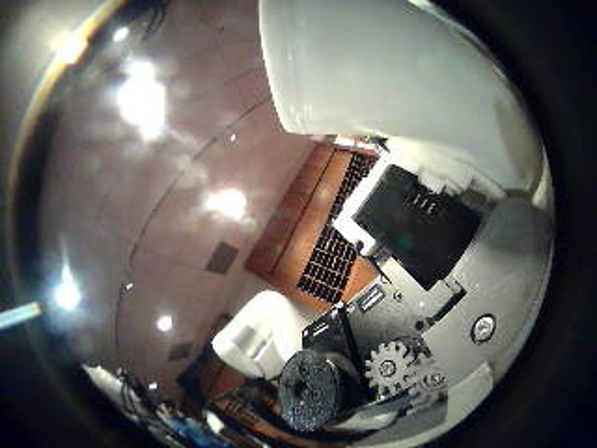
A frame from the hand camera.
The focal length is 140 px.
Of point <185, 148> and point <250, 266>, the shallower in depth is point <185, 148>.
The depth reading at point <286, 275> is 2.83 metres.
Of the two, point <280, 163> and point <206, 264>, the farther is point <280, 163>.
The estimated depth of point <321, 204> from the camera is 3.27 metres.
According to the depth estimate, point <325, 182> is 3.49 metres from the camera.
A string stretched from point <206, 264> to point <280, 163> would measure 2.55 metres.
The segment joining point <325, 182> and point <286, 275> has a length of 2.40 metres.
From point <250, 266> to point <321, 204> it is 2.15 metres.
